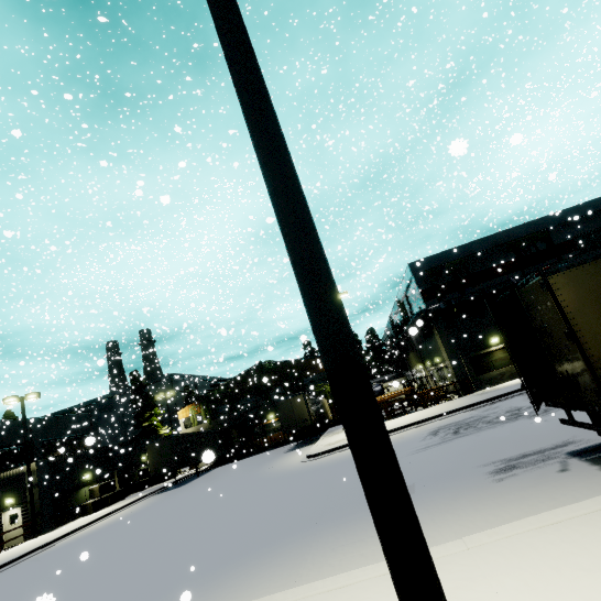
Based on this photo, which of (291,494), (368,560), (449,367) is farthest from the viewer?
(449,367)

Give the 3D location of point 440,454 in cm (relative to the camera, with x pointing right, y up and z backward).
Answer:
(489, -534, -1184)

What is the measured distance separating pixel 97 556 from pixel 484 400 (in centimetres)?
1965

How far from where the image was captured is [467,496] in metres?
7.45

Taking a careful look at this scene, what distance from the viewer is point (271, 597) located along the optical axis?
5.41m

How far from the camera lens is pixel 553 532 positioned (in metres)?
4.59

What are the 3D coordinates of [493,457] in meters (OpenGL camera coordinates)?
(5.46, -4.43, -9.55)

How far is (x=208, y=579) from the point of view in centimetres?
782

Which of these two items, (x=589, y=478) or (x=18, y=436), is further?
(x=18, y=436)

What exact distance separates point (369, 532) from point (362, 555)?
3.31 ft

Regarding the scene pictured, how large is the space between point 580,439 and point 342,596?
762 cm

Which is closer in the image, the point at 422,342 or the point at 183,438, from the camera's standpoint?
the point at 183,438

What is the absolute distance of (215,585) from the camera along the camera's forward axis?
7.39m

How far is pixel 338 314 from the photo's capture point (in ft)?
5.44

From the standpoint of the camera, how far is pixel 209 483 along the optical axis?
2500 cm

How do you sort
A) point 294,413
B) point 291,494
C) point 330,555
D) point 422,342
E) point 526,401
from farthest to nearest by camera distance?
1. point 422,342
2. point 294,413
3. point 526,401
4. point 291,494
5. point 330,555

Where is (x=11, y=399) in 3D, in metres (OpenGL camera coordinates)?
(-20.90, -7.22, -26.42)

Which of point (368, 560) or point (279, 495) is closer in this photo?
point (368, 560)

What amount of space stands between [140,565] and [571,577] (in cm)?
1168

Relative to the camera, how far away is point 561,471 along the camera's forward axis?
23.3ft

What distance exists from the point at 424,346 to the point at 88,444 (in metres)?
31.6

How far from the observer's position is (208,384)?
3152 inches

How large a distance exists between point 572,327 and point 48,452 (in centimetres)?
4609
